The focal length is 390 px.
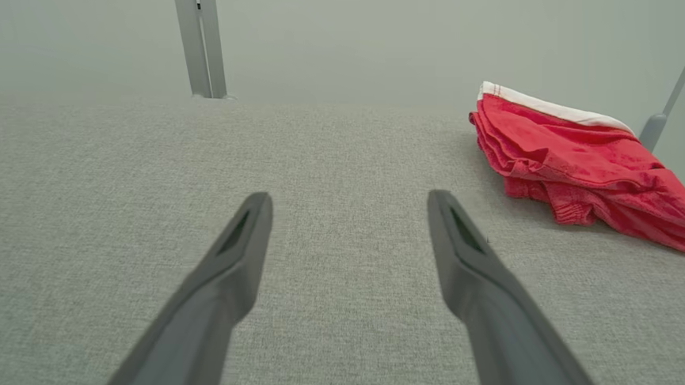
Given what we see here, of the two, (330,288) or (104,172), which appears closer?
(330,288)

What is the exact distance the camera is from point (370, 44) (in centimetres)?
75.9

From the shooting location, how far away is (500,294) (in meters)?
0.076

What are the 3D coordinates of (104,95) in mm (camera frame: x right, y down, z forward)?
(-294, -120, 467)

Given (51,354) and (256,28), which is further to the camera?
(256,28)

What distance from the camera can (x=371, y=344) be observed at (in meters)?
0.210

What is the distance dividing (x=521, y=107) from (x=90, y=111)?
1.484ft

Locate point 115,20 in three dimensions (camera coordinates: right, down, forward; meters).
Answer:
(-0.440, -0.332, 0.721)

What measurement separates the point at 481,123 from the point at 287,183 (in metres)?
0.182

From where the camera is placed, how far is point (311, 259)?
0.251 metres

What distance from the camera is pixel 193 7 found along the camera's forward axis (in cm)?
71.2

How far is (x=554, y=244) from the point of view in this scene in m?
0.280

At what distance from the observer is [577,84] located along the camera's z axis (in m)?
0.813

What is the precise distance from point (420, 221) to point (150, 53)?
71.3cm

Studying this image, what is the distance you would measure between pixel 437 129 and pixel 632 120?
2.301ft

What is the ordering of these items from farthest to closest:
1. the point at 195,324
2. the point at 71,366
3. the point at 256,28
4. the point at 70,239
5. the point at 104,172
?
the point at 256,28 → the point at 104,172 → the point at 70,239 → the point at 71,366 → the point at 195,324

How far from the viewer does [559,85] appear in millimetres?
815

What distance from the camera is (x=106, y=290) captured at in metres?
0.223

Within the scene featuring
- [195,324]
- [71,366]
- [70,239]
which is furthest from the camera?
[70,239]

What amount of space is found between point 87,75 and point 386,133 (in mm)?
711

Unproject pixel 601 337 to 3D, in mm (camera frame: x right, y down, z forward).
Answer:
(146, 82, 224)

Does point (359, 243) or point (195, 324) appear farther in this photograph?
point (359, 243)

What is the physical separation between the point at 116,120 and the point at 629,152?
1.630ft
